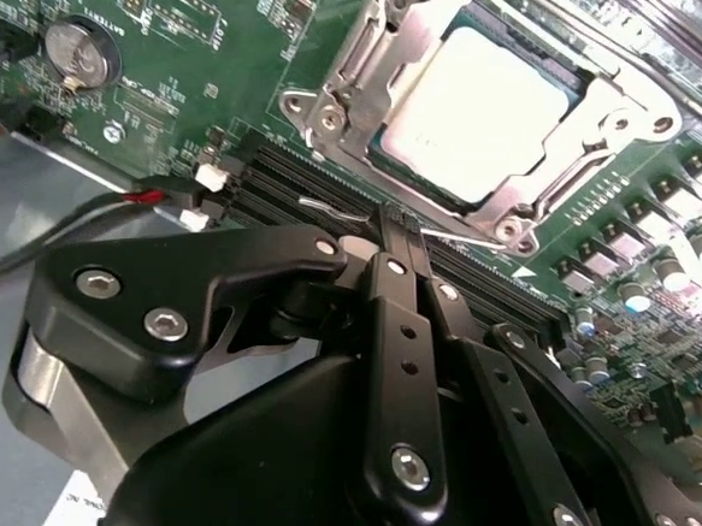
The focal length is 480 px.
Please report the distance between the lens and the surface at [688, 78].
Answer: Looks like 126 mm.
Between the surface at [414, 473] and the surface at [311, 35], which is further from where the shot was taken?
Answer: The surface at [311, 35], I'd say.
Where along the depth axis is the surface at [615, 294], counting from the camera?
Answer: Somewhere near 178 mm.
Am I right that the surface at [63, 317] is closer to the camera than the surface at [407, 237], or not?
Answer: Yes
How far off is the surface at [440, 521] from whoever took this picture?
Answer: It's 65 mm away.
